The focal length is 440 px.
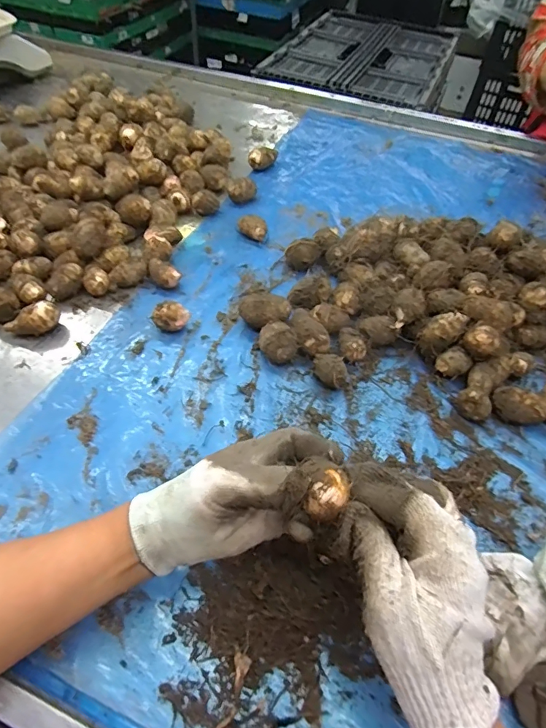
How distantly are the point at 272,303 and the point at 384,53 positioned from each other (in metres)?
0.999

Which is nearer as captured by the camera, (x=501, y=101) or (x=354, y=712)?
(x=354, y=712)

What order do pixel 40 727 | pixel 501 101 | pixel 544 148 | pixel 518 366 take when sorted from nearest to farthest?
pixel 40 727 < pixel 518 366 < pixel 544 148 < pixel 501 101

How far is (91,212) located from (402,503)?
535 mm

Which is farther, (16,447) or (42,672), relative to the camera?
(16,447)

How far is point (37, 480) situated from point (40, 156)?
54.5 cm

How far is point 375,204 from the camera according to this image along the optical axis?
2.422ft

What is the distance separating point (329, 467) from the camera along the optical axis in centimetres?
29.8

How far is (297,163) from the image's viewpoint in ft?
2.648

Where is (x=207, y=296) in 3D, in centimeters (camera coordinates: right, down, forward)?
(-8.5, -8.8, 57.5)

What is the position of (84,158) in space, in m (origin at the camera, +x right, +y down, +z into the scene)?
(-0.299, -0.327, 0.704)

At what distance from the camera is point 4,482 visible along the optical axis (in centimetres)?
41.3

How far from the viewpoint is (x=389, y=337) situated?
20.67 inches

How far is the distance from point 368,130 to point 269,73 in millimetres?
296

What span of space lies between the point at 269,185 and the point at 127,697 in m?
0.715

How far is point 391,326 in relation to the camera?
51.5 centimetres

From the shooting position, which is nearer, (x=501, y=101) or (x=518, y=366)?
(x=518, y=366)

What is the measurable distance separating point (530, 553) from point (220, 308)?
16.37 inches

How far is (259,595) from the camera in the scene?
1.156 ft

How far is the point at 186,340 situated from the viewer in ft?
1.738

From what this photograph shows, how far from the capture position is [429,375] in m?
0.511

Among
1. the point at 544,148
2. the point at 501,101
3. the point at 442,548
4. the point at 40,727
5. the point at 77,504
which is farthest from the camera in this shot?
the point at 501,101

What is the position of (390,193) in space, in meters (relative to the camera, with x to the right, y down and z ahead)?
(0.202, -0.292, 0.760)
